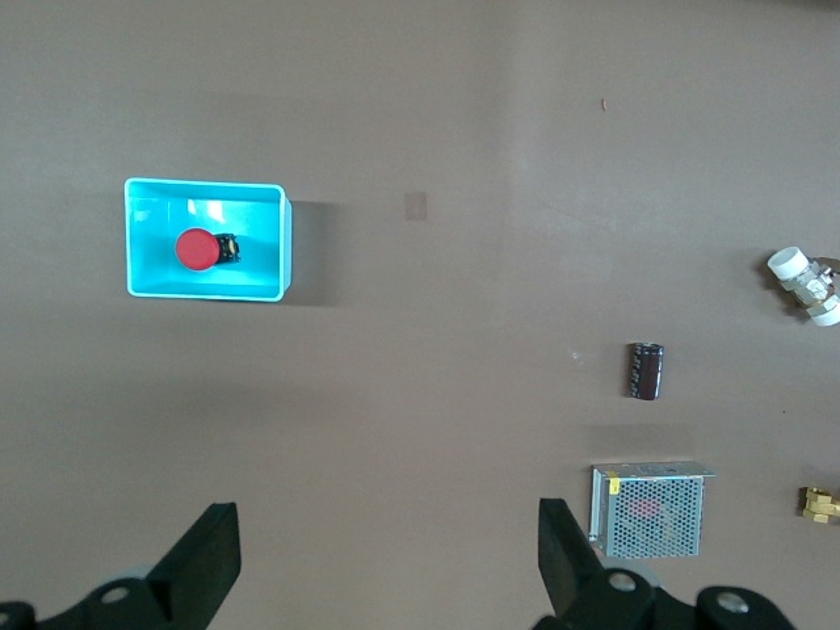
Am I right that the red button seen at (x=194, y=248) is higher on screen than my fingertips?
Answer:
yes
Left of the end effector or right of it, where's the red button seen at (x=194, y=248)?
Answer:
left
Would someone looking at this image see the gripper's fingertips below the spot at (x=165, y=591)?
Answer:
no
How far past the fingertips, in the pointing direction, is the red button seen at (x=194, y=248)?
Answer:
30.5 cm
